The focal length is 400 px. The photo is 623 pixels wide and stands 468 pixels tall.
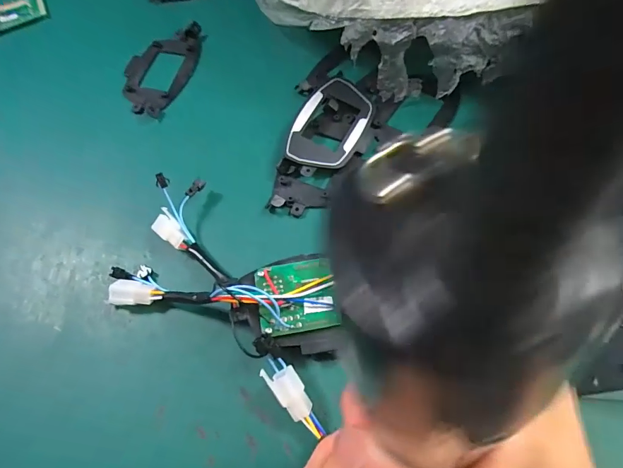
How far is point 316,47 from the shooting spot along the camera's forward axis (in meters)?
0.414

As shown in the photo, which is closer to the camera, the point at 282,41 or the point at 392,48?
the point at 392,48

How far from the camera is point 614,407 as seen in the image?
0.845 ft

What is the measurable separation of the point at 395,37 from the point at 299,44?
4.54 inches

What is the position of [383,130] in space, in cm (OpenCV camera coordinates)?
(6.6, -9.5, 36.6)

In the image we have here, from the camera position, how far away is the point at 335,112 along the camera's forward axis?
37.1cm

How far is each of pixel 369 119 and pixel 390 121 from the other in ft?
0.078

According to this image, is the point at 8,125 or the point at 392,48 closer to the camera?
the point at 392,48

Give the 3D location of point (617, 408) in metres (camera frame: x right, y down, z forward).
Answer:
(0.197, 0.112, 0.257)

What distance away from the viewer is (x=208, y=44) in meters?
0.430

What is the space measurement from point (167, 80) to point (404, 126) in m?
0.240

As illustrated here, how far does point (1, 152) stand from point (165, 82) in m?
0.286

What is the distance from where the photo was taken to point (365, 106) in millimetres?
366

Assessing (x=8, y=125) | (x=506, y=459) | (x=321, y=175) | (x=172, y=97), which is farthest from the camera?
(x=8, y=125)

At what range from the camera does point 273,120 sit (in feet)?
1.265

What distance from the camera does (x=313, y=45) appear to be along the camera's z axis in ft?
1.364

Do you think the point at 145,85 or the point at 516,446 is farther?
the point at 145,85

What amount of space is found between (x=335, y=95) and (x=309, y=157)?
74 mm

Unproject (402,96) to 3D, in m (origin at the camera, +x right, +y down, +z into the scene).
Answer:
(0.087, -0.130, 0.379)

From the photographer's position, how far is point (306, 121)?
1.162 feet

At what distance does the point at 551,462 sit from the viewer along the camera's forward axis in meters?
0.109

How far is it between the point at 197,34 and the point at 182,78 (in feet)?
0.211

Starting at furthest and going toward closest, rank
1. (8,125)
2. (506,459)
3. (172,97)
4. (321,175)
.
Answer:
(8,125) → (172,97) → (321,175) → (506,459)
